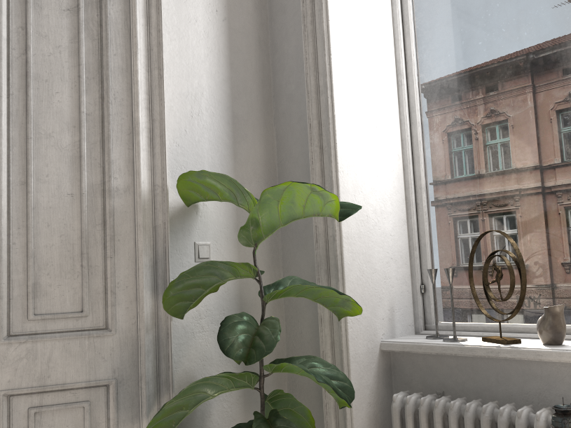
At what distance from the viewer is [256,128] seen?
2754 mm

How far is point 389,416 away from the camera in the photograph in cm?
261

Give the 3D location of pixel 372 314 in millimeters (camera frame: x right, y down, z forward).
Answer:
(363, 419, 2600)

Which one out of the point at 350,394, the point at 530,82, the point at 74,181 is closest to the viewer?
the point at 350,394

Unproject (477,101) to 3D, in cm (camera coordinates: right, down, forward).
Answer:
(82, -48, 266)

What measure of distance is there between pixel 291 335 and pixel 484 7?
164cm

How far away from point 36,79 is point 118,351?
1027 mm

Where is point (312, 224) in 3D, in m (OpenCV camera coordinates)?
(0.12, 0.04, 2.64)

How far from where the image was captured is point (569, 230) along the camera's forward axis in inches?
93.2

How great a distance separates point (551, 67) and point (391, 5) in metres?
0.85

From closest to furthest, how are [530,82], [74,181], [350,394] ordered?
[350,394] → [74,181] → [530,82]

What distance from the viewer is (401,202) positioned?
283 cm

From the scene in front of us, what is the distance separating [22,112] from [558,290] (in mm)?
2103

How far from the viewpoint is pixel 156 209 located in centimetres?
233

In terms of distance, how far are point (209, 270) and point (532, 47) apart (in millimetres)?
1561

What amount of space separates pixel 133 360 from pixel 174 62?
3.81ft

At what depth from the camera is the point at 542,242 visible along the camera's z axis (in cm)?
244

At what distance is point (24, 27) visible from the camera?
88.7 inches

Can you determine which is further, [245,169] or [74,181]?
[245,169]

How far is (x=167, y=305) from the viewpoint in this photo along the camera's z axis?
2.21 metres

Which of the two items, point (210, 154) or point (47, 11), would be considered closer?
point (47, 11)

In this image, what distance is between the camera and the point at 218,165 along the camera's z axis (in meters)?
2.58
